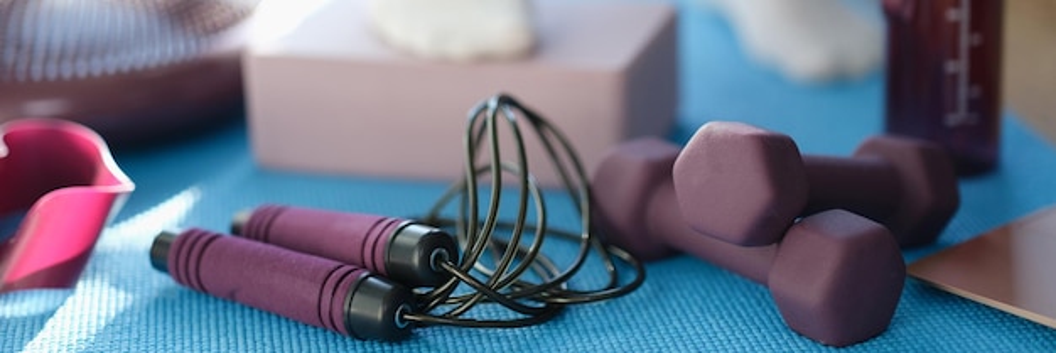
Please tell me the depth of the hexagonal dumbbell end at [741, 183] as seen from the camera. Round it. The depth is 4ft.
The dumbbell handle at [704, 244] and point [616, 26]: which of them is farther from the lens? Point [616, 26], I'd say.
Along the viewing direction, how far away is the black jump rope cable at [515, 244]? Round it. Its depth is about 4ft.
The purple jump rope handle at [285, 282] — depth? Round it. Close to 4ft.
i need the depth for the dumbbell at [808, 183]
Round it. The depth is 4ft.
